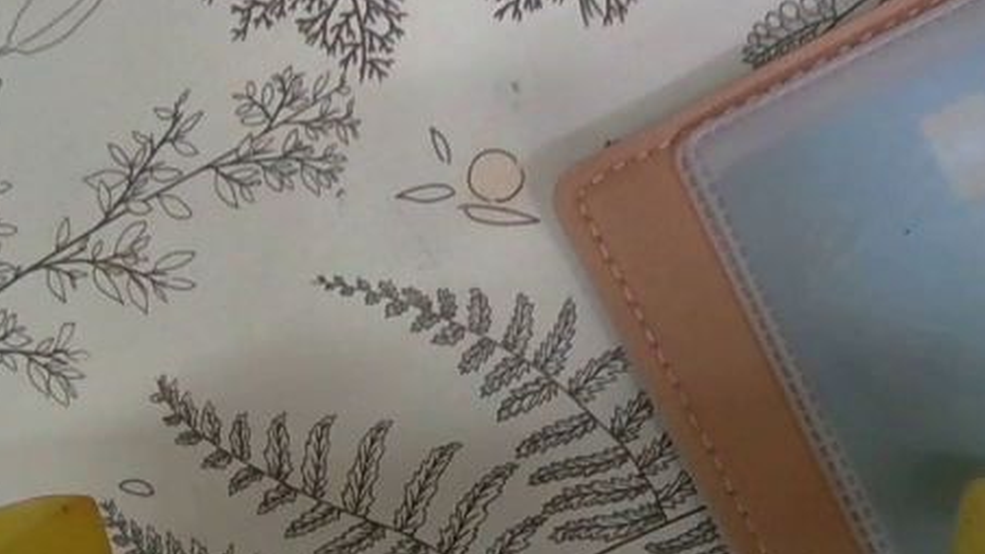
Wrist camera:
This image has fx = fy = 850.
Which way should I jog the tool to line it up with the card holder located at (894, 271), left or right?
right
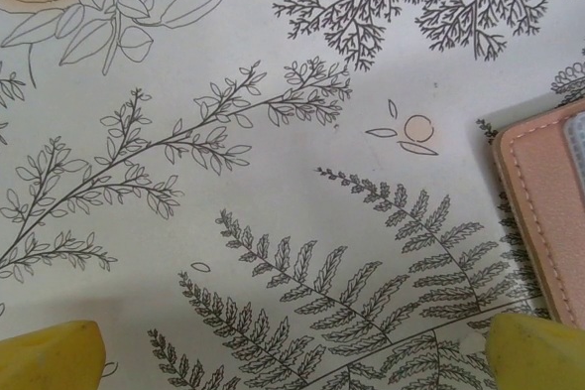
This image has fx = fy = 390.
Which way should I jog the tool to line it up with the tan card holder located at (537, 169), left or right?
right
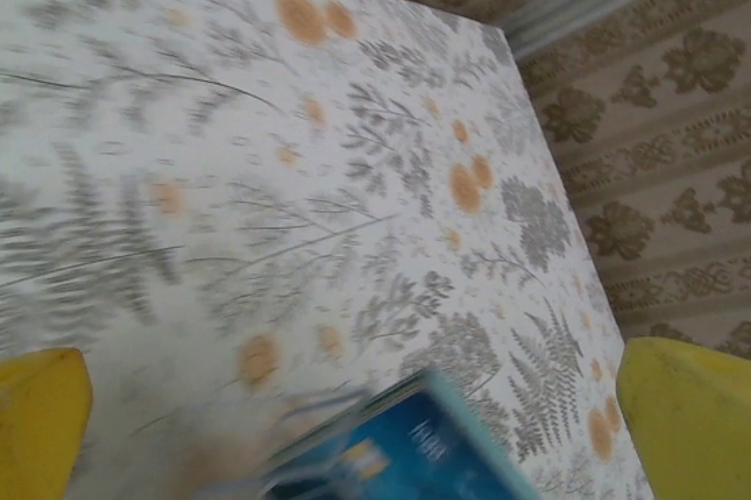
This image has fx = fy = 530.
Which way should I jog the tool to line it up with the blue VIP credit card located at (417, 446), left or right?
right
